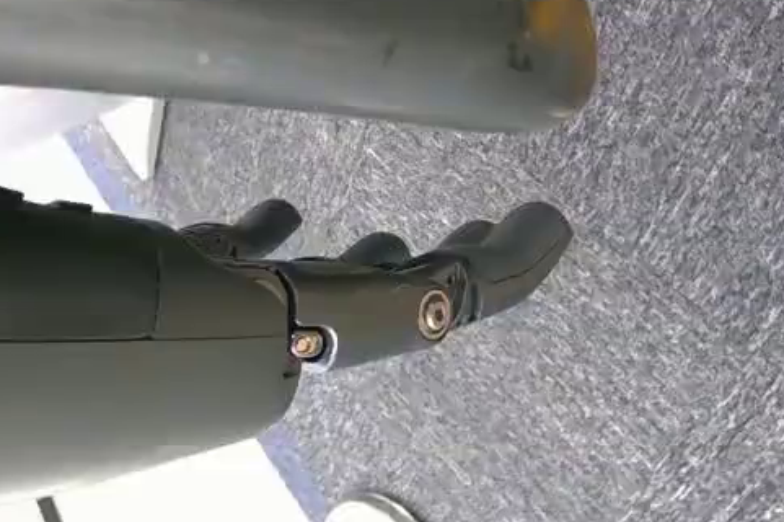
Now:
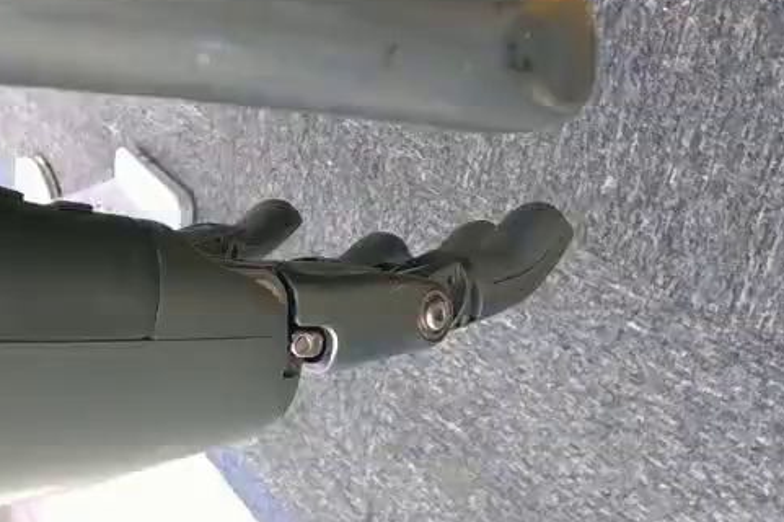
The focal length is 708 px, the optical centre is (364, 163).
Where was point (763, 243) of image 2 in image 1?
[674, 193]
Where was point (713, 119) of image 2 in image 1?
[656, 74]
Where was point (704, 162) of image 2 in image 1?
[640, 112]
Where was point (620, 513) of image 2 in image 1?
[509, 393]
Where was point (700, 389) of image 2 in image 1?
[595, 306]
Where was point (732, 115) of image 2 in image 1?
[674, 73]
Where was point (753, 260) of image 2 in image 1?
[662, 206]
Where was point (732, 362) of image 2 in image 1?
[625, 289]
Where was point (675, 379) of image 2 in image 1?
[576, 294]
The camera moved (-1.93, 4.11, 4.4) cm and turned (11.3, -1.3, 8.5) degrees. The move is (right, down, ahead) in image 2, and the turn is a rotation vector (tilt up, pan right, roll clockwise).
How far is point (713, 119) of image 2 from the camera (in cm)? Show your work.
Match in image 1: (656, 74)
Lens distortion: small
Corrected for the turn = (656, 74) rotated by (-11.3, 1.3, -8.5) degrees = (665, 170)
Parallax in y = 170 - 119 = 51 px
Pixels from centre = 170 - 163 = 7 px
Depth = (focal length * move down - pixels from centre * move ahead) / parallax = (708 * 4.11 - 7 * 4.4) / 51 = (2909.88 - 30.8) / 51 = 2879.08 / 51 = 56.5 cm
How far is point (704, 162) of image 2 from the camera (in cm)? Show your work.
Match in image 1: (640, 112)
Lens distortion: small
Corrected for the turn = (640, 112) rotated by (-11.3, 1.3, -8.5) degrees = (658, 210)
Parallax in y = 210 - 162 = 48 px
Pixels from centre = 210 - 163 = 47 px
Depth = (focal length * move down - pixels from centre * move ahead) / parallax = (708 * 4.11 - 47 * 4.4) / 48 = (2909.88 - 206.8) / 48 = 2703.08 / 48 = 56.3 cm
